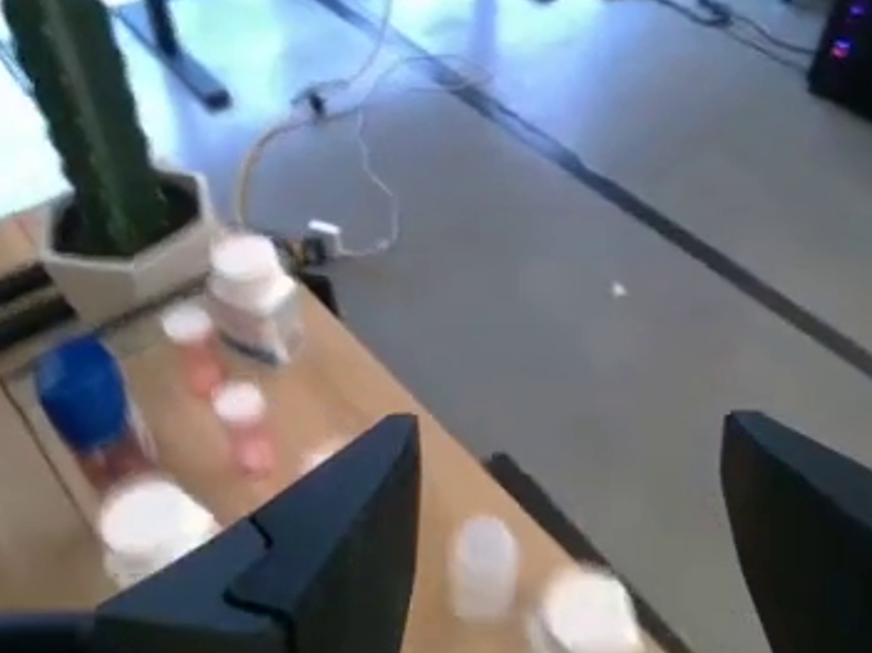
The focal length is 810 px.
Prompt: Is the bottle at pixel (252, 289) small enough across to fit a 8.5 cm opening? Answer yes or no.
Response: Yes

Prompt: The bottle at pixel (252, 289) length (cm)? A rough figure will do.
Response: 8 cm

